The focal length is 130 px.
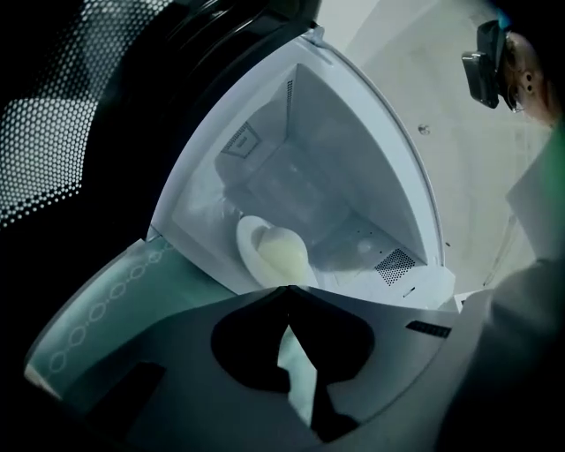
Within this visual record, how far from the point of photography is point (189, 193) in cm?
10.7

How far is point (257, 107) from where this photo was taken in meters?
0.087

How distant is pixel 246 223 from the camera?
167mm

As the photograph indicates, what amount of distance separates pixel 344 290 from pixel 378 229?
0.144 metres

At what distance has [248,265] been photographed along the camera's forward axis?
14.1cm

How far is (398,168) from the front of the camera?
9.3cm

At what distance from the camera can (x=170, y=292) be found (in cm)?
10.0

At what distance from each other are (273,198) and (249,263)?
9.62 inches

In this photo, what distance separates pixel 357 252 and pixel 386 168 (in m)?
0.201

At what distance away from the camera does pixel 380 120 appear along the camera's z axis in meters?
0.078

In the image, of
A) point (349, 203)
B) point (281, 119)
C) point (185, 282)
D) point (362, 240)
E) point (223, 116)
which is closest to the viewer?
point (223, 116)

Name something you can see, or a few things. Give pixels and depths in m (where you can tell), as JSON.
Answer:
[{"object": "plate", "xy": [249, 240], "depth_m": 0.156}, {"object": "microwave", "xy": [353, 159]}]

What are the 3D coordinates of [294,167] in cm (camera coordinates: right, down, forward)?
(3.0, -14.8, 32.9)

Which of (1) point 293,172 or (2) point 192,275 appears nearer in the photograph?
(2) point 192,275

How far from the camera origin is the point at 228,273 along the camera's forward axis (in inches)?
5.26

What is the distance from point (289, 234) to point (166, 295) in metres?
0.155

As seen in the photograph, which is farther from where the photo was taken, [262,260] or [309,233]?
[309,233]

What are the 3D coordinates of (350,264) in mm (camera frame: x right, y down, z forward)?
(140, 83, 257)
